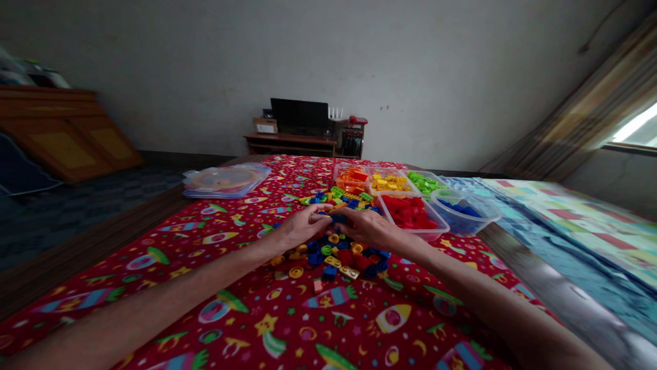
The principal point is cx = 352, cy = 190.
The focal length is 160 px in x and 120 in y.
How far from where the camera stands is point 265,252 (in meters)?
0.211

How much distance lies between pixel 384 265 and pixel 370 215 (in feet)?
0.431

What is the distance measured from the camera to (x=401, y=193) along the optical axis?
47.9 cm

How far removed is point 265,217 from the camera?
379 millimetres

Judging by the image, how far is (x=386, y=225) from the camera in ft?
0.816

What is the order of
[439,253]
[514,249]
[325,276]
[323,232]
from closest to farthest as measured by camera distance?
[439,253], [325,276], [323,232], [514,249]

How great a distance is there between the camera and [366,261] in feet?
0.931

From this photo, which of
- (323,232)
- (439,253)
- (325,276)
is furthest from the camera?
(323,232)

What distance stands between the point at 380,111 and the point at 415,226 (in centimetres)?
178.1

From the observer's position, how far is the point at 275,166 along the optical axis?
2.141 ft

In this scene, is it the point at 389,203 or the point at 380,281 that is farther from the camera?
the point at 389,203

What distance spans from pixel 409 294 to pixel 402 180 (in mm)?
405

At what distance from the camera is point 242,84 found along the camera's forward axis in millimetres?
1461

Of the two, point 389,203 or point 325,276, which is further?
point 389,203

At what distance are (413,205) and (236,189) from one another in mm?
474

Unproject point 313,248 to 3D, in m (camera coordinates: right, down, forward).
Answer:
(-0.072, 0.141, 0.296)

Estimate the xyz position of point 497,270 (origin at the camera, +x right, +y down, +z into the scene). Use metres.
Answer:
(0.275, 0.204, 0.308)

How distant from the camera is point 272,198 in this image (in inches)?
17.78

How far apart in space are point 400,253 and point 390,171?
572 millimetres

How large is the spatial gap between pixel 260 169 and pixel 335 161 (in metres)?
0.352

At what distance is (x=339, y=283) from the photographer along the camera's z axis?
256 millimetres

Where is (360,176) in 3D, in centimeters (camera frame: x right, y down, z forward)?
(2.3, -5.7, 52.2)

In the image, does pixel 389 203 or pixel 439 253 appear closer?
pixel 439 253
